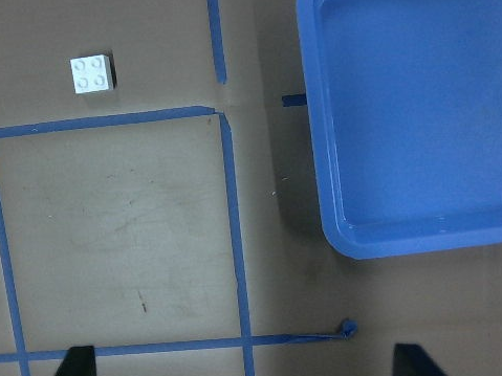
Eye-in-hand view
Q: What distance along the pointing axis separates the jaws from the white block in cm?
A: Approx. 31.3 centimetres.
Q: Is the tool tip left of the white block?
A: no
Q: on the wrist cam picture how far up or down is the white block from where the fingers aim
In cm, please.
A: Looks like 12.4 centimetres up.
